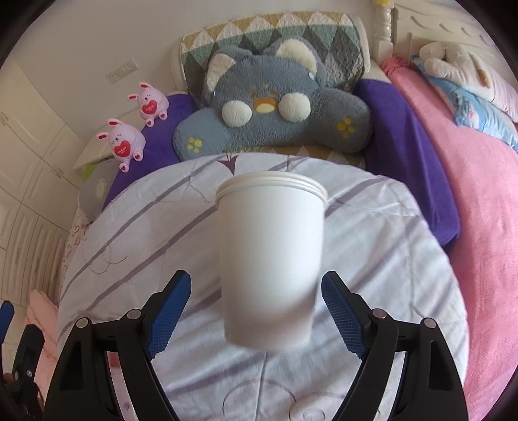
The white paper cup: how wide (inches)? 2.4 inches
Distance of the striped quilt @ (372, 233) relative to the white paper cup @ (271, 259) (inches)? 3.7 inches
I want the one farther from the camera, the white paper cup or the purple blanket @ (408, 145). the purple blanket
